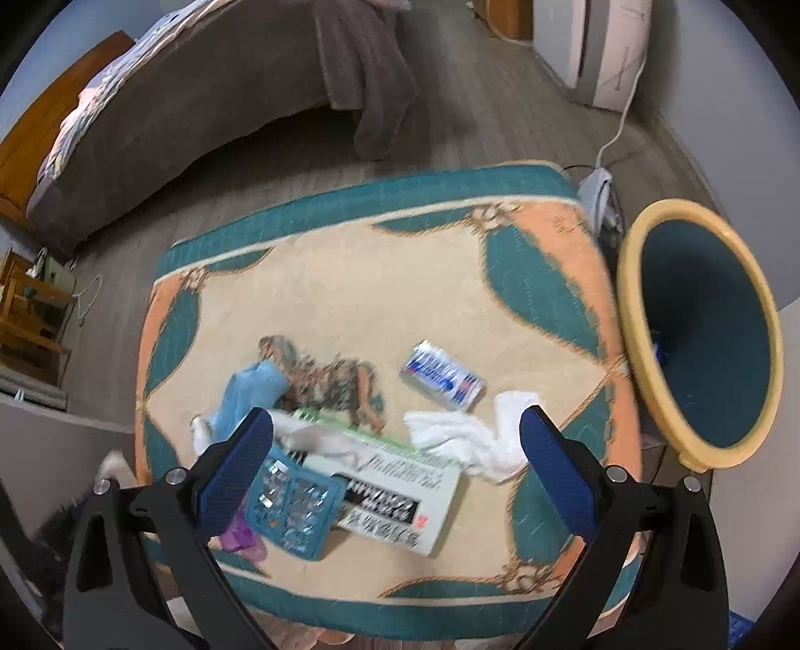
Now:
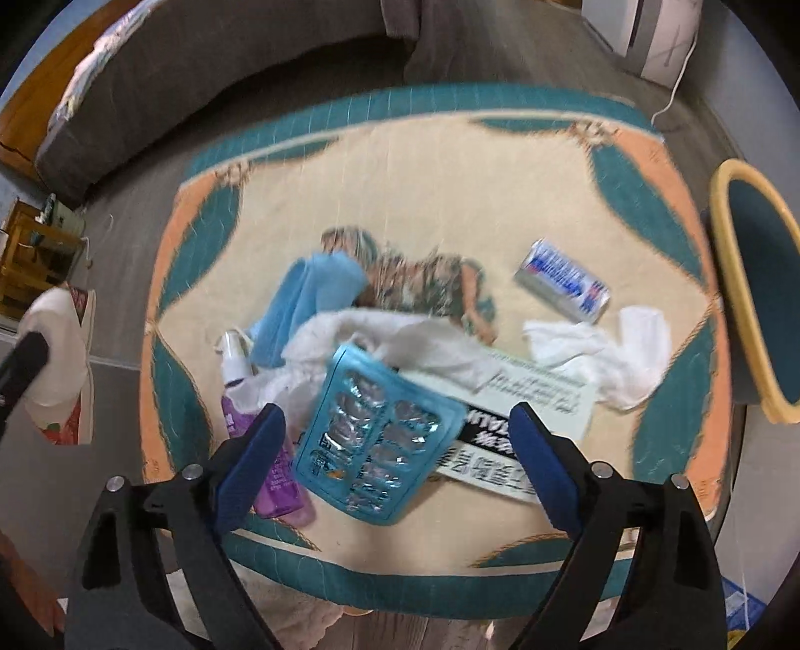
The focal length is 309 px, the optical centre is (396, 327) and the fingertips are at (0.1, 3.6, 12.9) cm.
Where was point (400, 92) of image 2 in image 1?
[318, 201]
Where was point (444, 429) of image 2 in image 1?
[331, 496]
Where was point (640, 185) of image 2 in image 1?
[535, 264]
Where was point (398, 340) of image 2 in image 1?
[297, 436]
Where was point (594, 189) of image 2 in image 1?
[484, 279]
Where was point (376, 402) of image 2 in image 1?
[285, 478]
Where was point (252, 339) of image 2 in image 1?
[212, 426]
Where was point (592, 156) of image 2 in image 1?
[486, 243]
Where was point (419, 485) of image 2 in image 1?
[327, 534]
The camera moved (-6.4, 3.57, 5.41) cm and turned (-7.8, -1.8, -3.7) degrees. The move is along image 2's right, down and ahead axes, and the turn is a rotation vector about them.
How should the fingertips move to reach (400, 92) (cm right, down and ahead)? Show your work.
Match in image 1: (318, 201)
Lens distortion: too large to triangulate
Depth by eye: about 21.7 cm
Right of the camera: about 0.4 cm
Down from the camera: about -21.0 cm
Offset = (right, down, depth) - fingertips = (0.4, -21.0, 21.7) - (0.1, 3.6, 12.9) = (0.3, -24.6, 8.8) cm
Between the fingers? no
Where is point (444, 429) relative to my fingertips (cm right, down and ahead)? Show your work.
Match in image 1: (331, 496)
Lens distortion: too large to triangulate
Depth by eye: about 13.6 cm
Right of the camera: about 2.2 cm
Down from the camera: about 4.7 cm
Offset = (right, down, depth) - fingertips = (2.2, 4.7, 13.6) - (0.1, 3.6, 12.9) = (2.1, 1.1, 0.7) cm
Between the fingers? maybe
